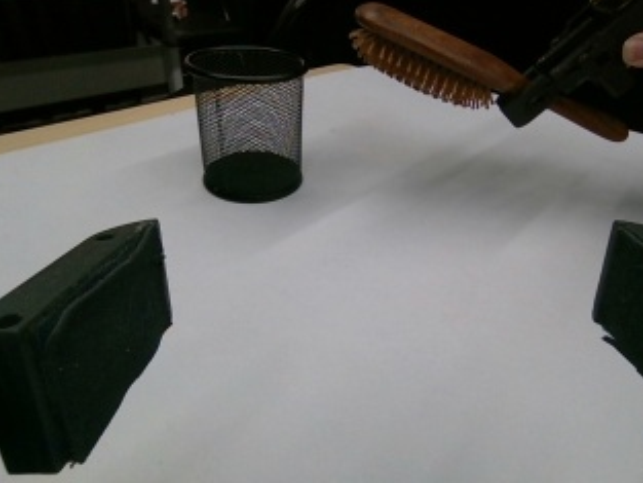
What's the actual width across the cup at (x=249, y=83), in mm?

74

